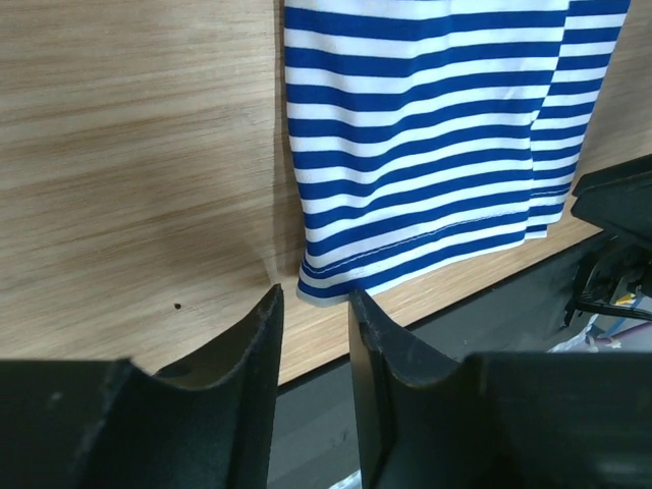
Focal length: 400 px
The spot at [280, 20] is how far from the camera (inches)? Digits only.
4.3
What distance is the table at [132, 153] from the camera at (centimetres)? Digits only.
10.7
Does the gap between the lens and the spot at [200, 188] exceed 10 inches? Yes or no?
No.
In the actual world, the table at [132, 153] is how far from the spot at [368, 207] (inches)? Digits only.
3.1
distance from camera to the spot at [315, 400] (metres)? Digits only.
0.200
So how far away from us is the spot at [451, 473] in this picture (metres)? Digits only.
0.044
